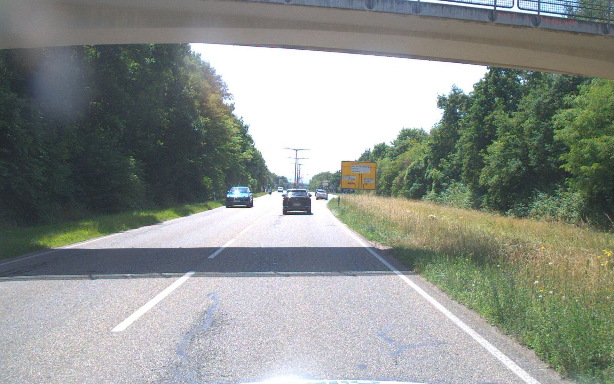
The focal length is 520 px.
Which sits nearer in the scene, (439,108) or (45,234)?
(45,234)

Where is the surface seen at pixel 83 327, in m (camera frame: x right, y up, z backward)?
(-2.47, -1.42, -5.57)

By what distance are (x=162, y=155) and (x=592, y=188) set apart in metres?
29.9

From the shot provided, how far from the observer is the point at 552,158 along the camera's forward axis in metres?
35.0

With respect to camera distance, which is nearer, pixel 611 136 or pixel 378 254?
pixel 378 254

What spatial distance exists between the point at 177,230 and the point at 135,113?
14.5 m

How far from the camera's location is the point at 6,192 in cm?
1965

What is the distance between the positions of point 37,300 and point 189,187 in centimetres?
4384

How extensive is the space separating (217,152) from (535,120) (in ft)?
103

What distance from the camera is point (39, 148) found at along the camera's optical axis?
2052 centimetres

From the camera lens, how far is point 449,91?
69.7 m

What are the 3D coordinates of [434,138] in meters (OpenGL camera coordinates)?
(17.04, 6.69, -71.96)

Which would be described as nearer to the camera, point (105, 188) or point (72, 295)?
point (72, 295)

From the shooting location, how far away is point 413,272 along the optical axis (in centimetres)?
967

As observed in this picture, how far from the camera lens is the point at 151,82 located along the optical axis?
115 feet

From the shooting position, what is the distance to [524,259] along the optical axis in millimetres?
8842

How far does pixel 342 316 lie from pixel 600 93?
24.9m

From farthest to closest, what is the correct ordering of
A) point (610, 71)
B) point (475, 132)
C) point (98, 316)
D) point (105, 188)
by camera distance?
point (475, 132) > point (105, 188) > point (610, 71) > point (98, 316)

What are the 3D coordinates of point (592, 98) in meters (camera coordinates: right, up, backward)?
(14.17, 4.37, -26.10)

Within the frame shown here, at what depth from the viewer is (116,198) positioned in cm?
2734

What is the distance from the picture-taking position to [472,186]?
50.6 metres

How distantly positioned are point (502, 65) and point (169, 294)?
1423 centimetres

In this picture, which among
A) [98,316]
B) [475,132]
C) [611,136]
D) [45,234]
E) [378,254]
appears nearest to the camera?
[98,316]
